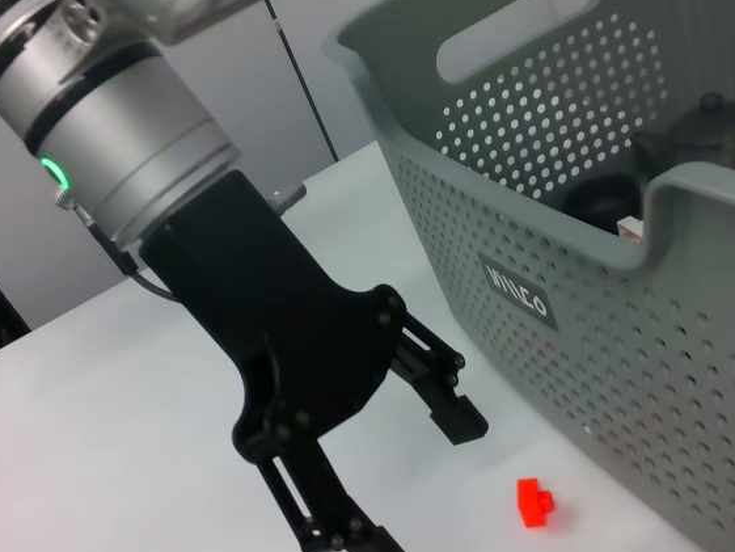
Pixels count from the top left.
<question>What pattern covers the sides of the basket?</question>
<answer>Its sides are covered with rows of small round holes.</answer>
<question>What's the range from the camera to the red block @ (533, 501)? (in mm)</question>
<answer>In this image, the depth of the red block @ (533, 501) is roughly 360 millimetres.</answer>
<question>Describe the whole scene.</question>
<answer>A silver robot arm with a black two-fingered gripper reaches over a white tabletop. A small red block lies on the table near a large grey-green plastic basket, which has some dark items inside, including what looks like a teapot. Behind the table is a plain grey surface.</answer>
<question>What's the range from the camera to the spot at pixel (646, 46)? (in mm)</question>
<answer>The spot at pixel (646, 46) sits 515 millimetres from the camera.</answer>
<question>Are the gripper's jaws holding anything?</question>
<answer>No, they're empty.</answer>
